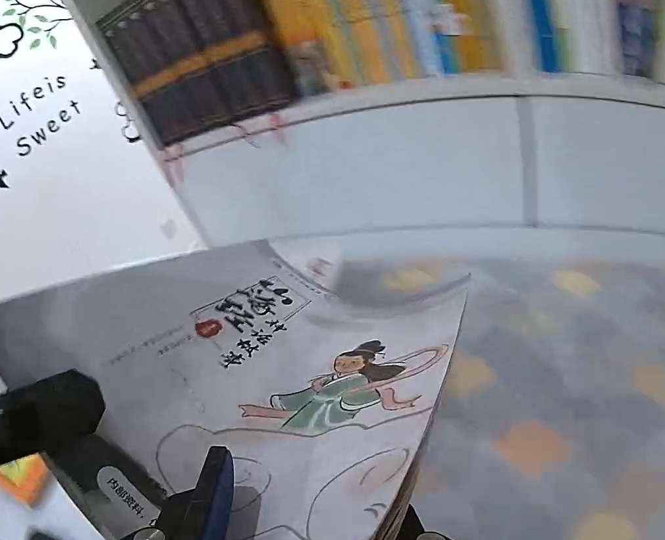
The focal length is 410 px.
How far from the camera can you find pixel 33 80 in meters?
1.250

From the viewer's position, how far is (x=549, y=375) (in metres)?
0.297

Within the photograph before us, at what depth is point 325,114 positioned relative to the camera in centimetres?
46.3

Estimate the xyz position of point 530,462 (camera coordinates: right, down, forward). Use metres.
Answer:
(0.148, 0.128, 0.243)

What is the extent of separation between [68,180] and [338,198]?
1457mm

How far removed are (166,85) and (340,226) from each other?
0.313 meters

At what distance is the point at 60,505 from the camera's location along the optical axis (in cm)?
31.2

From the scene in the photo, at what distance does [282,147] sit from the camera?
504 mm

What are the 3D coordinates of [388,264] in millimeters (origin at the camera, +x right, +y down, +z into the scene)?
(66, -8, 477)

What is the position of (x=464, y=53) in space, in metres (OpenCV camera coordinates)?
(0.158, -0.259, 0.410)

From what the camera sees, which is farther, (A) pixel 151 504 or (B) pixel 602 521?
(B) pixel 602 521

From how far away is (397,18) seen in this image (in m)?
0.405

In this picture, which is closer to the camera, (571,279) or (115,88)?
(571,279)

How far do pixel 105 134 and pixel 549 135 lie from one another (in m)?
1.829

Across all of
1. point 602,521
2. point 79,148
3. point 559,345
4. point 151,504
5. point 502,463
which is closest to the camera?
point 151,504

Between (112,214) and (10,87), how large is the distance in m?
0.787

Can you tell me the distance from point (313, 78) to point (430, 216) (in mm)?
229

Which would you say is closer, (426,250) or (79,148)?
(426,250)

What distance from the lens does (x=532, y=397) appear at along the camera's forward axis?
0.286 meters

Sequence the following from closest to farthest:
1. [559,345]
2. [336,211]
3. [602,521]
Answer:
[602,521], [559,345], [336,211]

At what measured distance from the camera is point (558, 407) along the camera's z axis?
271 millimetres

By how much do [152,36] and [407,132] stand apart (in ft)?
1.141

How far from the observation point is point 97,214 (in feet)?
5.120
